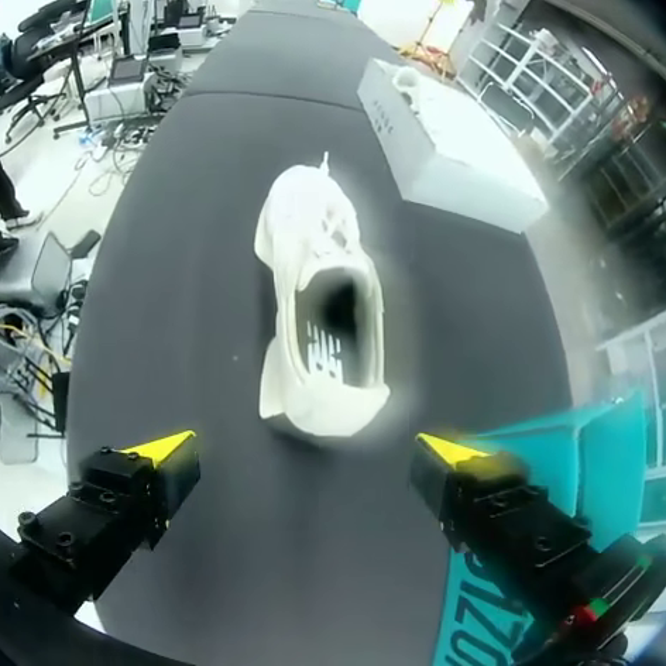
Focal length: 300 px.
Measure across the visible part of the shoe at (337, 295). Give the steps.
Actual size ~ 7.3 cm
Edges: (276, 297), (381, 294)
Size in the image = sqrt((381 - 276)**2 + (297 - 294)**2) = 105 px
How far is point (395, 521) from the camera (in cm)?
24.6
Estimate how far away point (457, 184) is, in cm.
35.6
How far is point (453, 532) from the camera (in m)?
0.064
